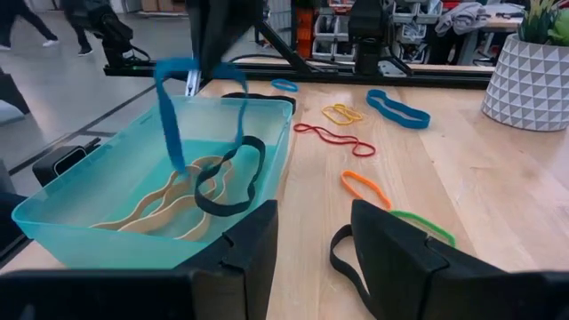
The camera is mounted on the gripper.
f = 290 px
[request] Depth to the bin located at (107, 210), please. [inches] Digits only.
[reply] 12.0
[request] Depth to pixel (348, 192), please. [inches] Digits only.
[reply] 13.2
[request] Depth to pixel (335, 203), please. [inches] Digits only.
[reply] 12.6
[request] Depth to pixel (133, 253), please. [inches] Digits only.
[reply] 8.3
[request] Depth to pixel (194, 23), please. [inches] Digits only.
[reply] 10.1
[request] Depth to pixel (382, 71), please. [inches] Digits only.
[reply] 25.1
